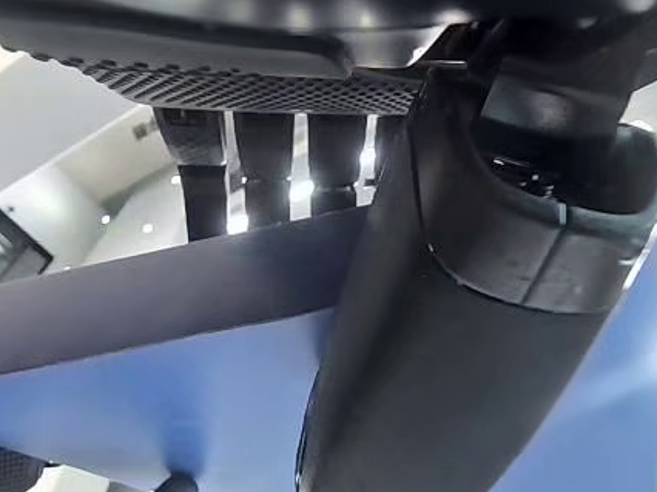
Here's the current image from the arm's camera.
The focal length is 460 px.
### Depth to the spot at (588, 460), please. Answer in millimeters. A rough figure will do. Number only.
127

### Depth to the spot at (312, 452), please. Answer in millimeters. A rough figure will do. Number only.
86

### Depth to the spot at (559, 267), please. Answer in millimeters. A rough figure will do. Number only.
49

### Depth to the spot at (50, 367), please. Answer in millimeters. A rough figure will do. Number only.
132

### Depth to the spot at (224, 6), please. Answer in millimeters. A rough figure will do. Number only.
48

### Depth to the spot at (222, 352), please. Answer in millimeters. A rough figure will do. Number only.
117

